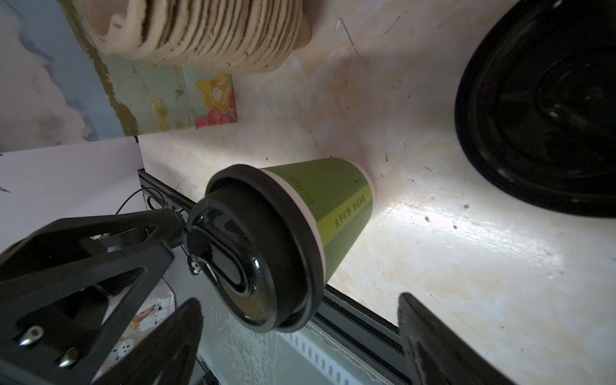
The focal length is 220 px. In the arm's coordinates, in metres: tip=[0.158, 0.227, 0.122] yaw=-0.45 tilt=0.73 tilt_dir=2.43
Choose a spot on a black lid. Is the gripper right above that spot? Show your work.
Black lid: pixel (251, 246)
Going straight down, the gripper lands at: (312, 298)
Offset right in the picture: about -0.023 m
Offset up in the picture: about 0.023 m
Picture right, in the arm's axes = (cos(yaw), sin(yaw)) = (cos(-0.45), sin(-0.45)) = (0.900, -0.435)
Picture up, in the arm's axes = (-sin(yaw), cos(yaw)) = (0.435, 0.900)
Move = offset right * picture right + offset up * picture up = -0.023 * (0.900, -0.435) + 0.023 * (0.435, 0.900) = (-0.011, 0.031) m
Target = tip + move = (0.158, 0.227) + (-0.011, 0.031) = (0.147, 0.258) m
Length of the move = sqrt((-0.011)^2 + 0.031^2) = 0.033 m
Lined up (within 0.02 m)? 0.033 >= 0.02, so no
